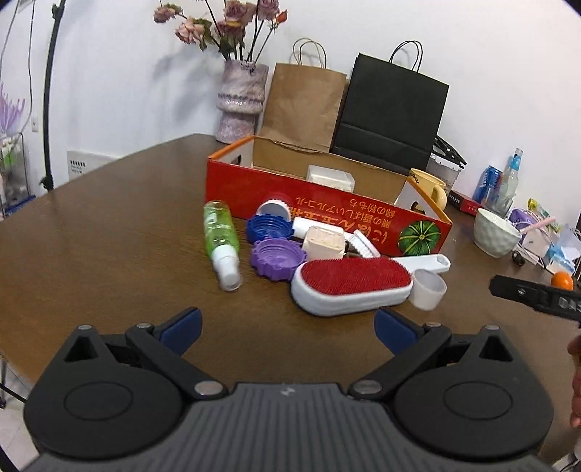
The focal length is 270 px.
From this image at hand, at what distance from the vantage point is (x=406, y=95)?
0.563 metres

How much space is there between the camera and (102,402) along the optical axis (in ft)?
0.145

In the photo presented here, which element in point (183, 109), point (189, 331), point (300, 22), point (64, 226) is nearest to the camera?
point (189, 331)

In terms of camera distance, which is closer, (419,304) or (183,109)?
(419,304)

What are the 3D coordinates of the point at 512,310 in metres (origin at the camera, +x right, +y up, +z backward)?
(0.334, -0.102, -0.293)

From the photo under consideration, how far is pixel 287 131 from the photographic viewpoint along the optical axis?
0.701m

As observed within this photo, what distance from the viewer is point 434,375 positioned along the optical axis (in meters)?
0.059

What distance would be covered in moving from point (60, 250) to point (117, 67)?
95.0cm

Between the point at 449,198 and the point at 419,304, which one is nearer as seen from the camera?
the point at 419,304

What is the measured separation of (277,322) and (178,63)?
900mm

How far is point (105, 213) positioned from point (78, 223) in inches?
1.64

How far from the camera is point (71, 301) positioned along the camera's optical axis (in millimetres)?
171

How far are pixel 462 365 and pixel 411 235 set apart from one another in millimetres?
290

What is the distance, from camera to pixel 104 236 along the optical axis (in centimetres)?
25.4

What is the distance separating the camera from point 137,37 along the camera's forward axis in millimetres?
659

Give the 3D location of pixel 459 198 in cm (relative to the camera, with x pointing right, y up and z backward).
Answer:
(49.8, 12.9, -67.5)

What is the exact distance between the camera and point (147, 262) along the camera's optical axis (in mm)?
239

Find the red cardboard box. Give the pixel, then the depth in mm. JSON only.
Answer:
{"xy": [327, 209], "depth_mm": 323}
